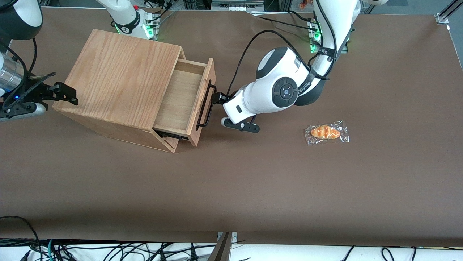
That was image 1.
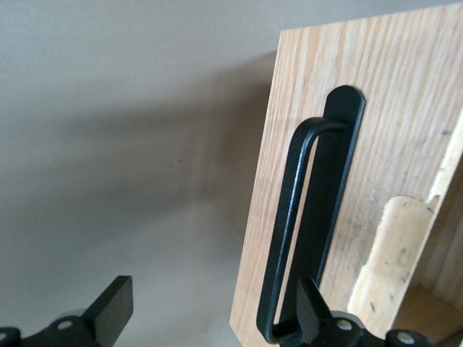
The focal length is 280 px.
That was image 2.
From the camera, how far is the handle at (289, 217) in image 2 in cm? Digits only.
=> 19.3
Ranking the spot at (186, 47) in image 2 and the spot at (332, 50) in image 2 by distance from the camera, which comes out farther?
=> spot at (186, 47) in image 2
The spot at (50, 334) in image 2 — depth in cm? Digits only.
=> 9.6
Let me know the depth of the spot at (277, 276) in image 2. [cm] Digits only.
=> 20.6
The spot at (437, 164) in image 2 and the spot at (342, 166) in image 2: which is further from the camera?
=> spot at (342, 166) in image 2
